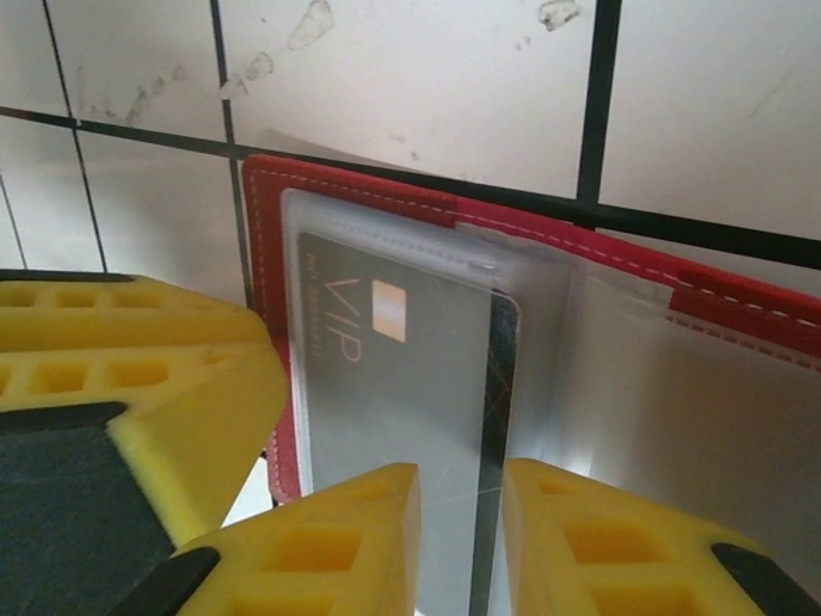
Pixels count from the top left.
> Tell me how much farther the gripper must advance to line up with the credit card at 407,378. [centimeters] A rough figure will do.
2 cm.
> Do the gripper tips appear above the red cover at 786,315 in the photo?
No.
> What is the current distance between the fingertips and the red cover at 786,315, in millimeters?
56 mm.
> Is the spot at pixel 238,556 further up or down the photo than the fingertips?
Down.
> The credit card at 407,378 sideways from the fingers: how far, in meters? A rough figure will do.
Left by 0.01 m.
